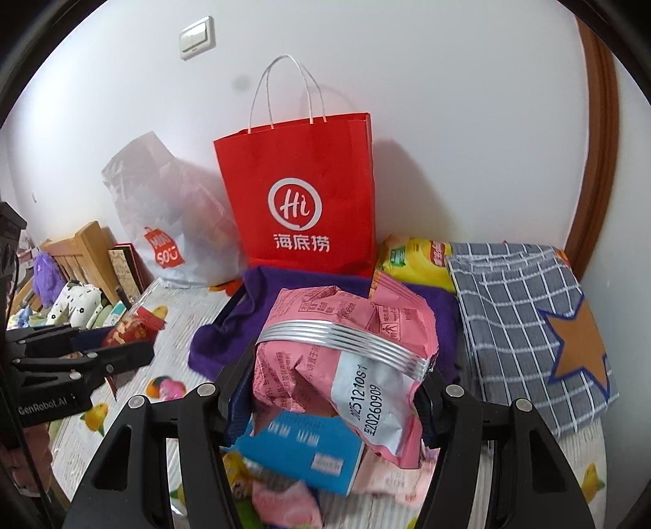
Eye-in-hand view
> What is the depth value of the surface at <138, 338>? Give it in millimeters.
129 mm
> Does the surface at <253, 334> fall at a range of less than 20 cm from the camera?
No
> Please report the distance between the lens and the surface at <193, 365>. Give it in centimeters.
31.0 cm
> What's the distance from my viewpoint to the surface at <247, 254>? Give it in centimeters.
44.3 cm
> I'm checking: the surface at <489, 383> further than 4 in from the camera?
Yes
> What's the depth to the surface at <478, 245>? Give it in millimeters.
386 mm
